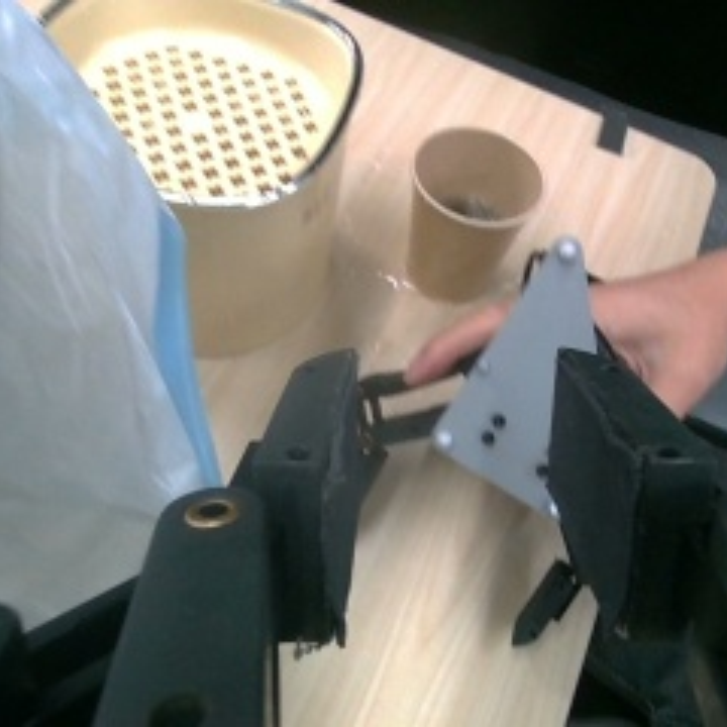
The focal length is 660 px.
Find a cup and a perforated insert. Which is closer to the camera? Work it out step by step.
Cup: pixel (477, 174), depth ≈ 38.3 cm
Perforated insert: pixel (216, 113), depth ≈ 31.1 cm
Comparison: 31.1 < 38.3
Closer to the camera: perforated insert
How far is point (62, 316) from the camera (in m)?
0.126
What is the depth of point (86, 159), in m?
0.152
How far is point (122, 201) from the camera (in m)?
0.165
